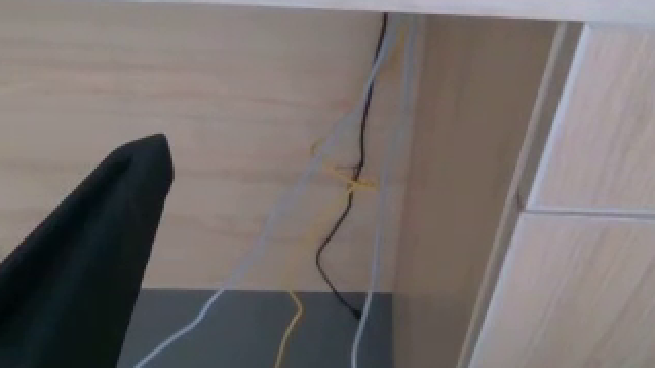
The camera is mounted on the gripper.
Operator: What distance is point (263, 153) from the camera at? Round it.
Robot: Point (263, 153) sits about 39 inches away.
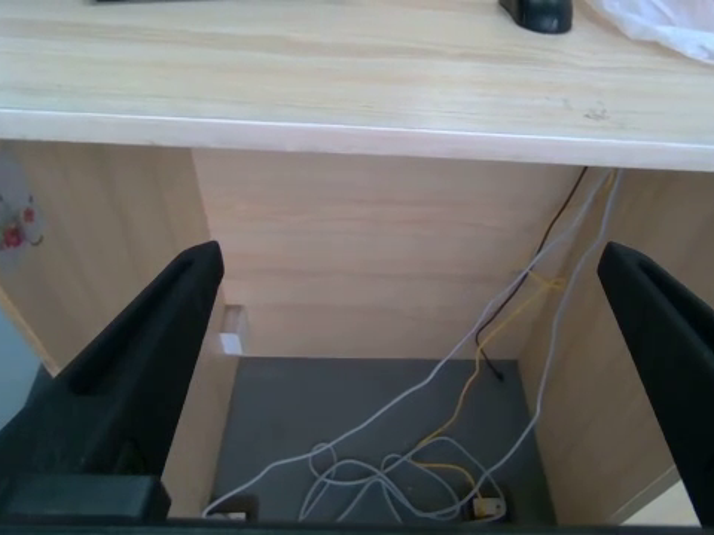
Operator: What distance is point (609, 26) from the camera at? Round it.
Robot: Point (609, 26) sits about 15 inches away.
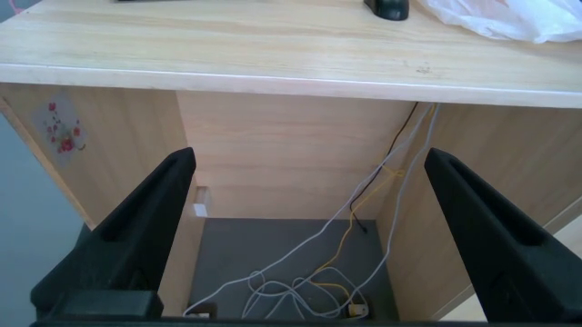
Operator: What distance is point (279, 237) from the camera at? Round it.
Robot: Point (279, 237) sits about 46 inches away.
